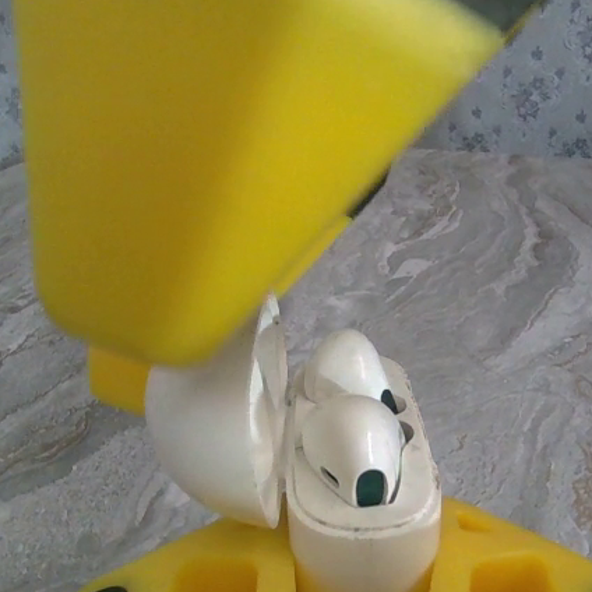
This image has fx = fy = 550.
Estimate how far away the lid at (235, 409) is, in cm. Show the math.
True size ≈ 1.7 cm
Endpoints: (146, 405), (284, 412)
Size in pixels = sqrt((284 - 146)^2 + (412 - 405)^2) = 138 px
Distance from the camera = focal length * true size / size in pixels = 550 * 1.7 / 138 = 6.8 cm
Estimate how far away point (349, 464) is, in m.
0.065
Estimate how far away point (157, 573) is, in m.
0.065
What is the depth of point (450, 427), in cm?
30.7
